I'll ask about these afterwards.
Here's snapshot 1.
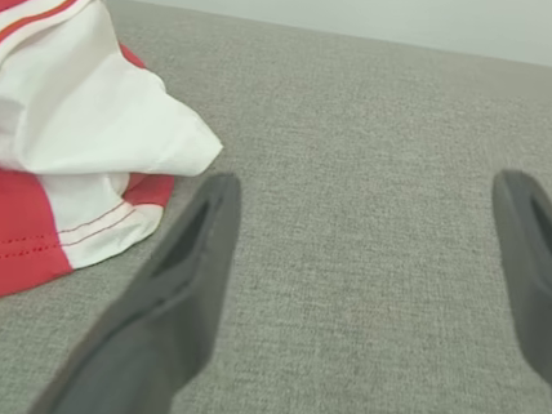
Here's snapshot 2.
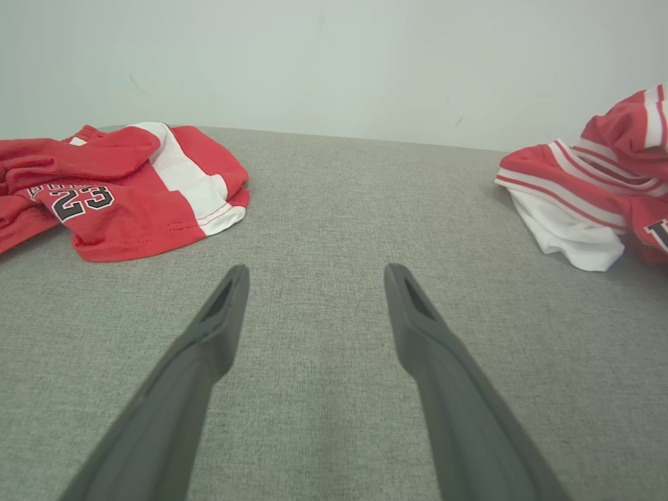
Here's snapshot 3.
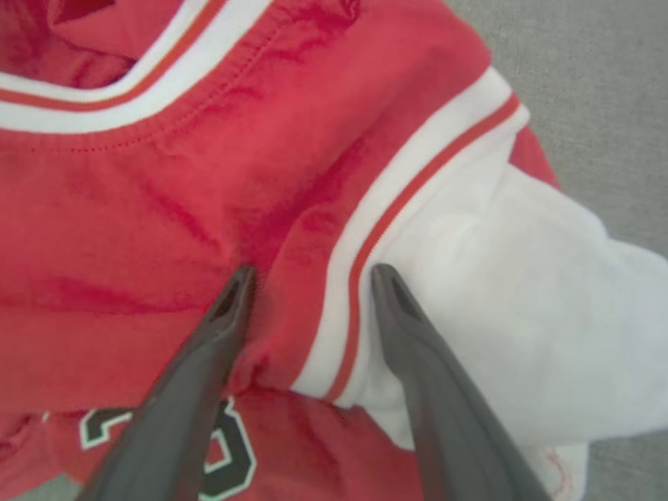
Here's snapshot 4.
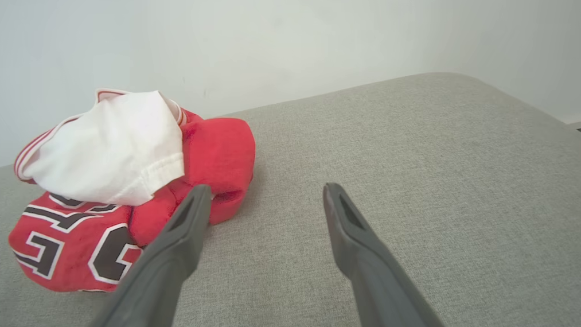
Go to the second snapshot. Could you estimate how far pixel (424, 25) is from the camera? ~56.9 cm.
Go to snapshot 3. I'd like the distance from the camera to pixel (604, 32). ~15.8 cm.
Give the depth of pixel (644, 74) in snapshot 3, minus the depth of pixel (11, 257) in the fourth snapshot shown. -11.4 cm.
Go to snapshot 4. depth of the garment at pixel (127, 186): ~19.7 cm.
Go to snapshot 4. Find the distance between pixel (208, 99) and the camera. ~63.7 cm.
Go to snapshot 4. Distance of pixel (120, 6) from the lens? ~53.0 cm.
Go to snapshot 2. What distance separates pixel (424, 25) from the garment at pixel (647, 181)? ~45.2 cm.
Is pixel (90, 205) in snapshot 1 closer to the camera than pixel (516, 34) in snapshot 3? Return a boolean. False
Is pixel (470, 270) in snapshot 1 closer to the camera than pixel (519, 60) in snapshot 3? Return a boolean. False
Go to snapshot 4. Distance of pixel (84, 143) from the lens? ~20.8 cm.
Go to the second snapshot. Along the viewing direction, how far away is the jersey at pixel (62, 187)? ~23.2 cm.
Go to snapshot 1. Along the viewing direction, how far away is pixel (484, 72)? ~42.6 cm.
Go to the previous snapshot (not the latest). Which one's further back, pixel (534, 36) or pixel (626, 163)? Pixel (534, 36).
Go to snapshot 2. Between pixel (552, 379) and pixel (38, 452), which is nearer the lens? Pixel (38, 452).
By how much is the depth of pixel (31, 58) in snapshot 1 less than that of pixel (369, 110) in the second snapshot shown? 38.5 cm.
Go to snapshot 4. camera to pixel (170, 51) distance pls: ~58.0 cm.
